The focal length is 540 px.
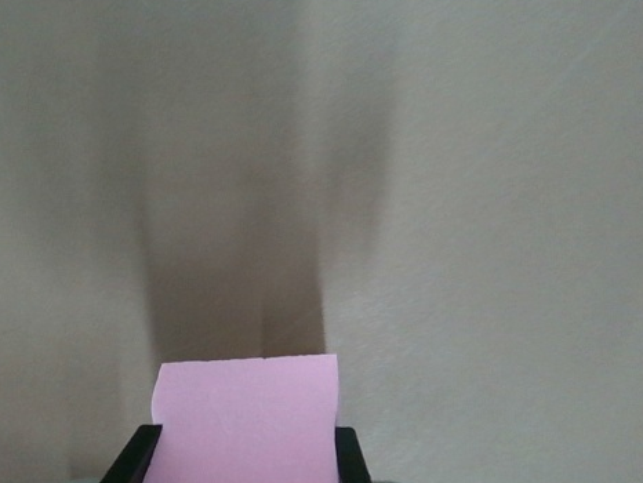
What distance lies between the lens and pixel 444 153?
19.3 cm

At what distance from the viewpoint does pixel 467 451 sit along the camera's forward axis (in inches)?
8.67

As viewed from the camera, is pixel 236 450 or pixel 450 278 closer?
pixel 236 450

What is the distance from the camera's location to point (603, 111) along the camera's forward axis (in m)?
0.193

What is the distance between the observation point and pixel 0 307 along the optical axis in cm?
19.7

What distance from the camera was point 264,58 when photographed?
183 mm

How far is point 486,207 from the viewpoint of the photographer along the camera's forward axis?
19.8 cm

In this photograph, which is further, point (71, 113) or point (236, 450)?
point (71, 113)

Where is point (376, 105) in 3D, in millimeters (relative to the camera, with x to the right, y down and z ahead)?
(18, -46, 188)

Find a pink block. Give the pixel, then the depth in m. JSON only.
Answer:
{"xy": [244, 434], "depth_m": 0.147}

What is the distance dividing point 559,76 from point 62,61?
16.9cm

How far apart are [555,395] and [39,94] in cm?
22.4

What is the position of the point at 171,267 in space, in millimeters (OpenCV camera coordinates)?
(-56, 10, 197)

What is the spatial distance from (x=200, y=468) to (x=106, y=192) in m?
0.105

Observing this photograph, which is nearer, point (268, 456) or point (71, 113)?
point (268, 456)

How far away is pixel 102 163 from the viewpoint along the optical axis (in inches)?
7.37

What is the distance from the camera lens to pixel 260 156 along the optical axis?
7.47 inches

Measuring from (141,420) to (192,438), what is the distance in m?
0.075
